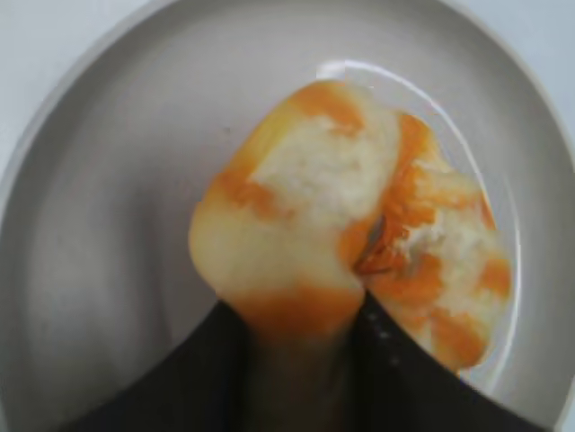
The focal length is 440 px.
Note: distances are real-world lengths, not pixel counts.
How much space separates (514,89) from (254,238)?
161 mm

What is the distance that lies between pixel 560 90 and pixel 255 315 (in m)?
0.194

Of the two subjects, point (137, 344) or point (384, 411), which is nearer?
point (384, 411)

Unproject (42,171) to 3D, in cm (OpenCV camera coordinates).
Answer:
(-6.9, -0.9, 12.4)

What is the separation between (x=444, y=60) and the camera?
0.187m

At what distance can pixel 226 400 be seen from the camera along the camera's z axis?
96mm

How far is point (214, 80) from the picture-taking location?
0.153 meters

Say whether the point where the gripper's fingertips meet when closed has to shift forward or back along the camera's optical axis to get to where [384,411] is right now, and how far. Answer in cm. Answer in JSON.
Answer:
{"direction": "back", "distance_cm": 2.2}

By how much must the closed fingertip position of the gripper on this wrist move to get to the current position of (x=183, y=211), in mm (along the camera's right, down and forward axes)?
(-39, -30, 31)

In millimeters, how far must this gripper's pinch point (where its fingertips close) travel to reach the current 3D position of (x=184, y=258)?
51

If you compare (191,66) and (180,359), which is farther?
(191,66)

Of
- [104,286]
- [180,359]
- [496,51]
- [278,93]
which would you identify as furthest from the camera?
[496,51]

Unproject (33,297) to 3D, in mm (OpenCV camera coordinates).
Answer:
(-72, 26, 125)

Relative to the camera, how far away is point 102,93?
13.2 cm

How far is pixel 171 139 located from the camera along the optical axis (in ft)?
0.485

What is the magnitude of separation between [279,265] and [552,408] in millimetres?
176

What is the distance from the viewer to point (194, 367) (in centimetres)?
8.3

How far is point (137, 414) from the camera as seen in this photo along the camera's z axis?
0.212 ft

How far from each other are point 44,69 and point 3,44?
0.013 metres

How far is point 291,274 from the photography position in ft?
0.309

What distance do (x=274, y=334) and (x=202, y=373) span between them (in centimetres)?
1.8

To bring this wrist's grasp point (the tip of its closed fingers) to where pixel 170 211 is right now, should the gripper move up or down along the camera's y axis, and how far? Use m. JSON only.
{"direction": "up", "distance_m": 0.030}

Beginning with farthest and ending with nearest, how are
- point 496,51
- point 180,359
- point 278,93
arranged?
1. point 496,51
2. point 278,93
3. point 180,359

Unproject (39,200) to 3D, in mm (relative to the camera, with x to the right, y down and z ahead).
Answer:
(-70, -1, 125)

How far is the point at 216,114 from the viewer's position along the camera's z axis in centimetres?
15.4

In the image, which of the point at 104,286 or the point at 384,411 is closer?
the point at 384,411
